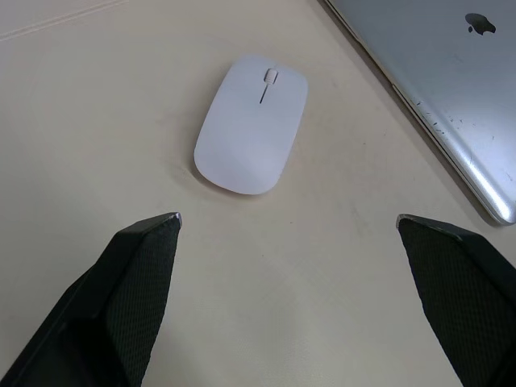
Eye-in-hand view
Measure the width of the small glossy white oval mouse seen at (251, 122) from the image.
5.5 cm
What's the camera depth reading for the small glossy white oval mouse seen at (251, 122)?
18.6 cm
